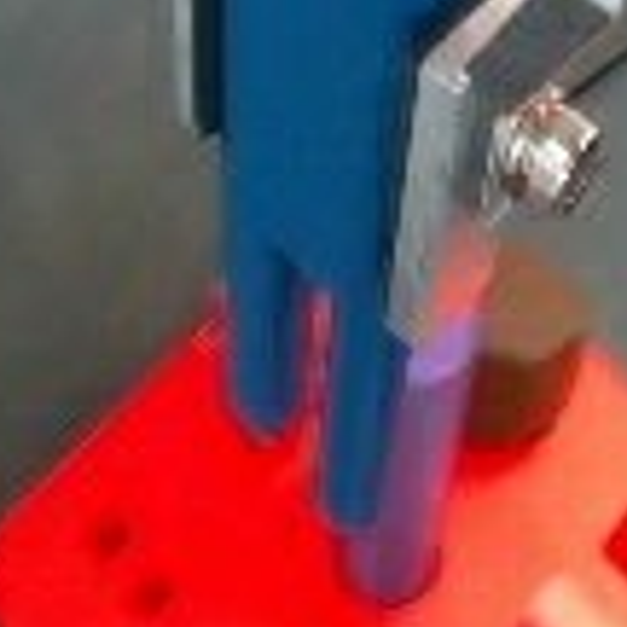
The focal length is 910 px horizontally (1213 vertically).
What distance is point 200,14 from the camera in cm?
14.1

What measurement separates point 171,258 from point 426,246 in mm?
303

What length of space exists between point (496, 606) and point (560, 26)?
243 millimetres

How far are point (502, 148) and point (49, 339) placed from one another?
31.0cm

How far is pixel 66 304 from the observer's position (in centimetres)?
39.2

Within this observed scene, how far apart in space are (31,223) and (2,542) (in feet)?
0.35

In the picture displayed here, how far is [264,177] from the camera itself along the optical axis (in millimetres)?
150

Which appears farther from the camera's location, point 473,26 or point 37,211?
point 37,211

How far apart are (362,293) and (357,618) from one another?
19.5 cm

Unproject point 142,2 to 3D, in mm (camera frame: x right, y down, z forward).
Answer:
(-76, -103, 405)

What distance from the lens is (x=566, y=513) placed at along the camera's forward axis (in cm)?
34.5

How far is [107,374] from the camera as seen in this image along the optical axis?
1.320 feet

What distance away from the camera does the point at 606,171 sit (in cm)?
50.8

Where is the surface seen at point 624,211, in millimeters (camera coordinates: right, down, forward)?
(164, -40, 493)

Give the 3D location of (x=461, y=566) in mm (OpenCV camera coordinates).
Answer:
(54, 70, 334)

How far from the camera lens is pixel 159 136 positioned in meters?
0.41

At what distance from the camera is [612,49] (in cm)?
54.3

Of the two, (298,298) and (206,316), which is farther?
(206,316)

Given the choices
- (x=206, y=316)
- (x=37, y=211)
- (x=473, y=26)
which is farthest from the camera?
(x=206, y=316)

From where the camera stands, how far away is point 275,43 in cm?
13.3

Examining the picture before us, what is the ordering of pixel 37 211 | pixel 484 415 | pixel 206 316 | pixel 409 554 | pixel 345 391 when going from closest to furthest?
pixel 345 391 < pixel 409 554 < pixel 484 415 < pixel 37 211 < pixel 206 316

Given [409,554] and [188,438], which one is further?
[188,438]

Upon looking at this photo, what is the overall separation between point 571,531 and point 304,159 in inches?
9.35
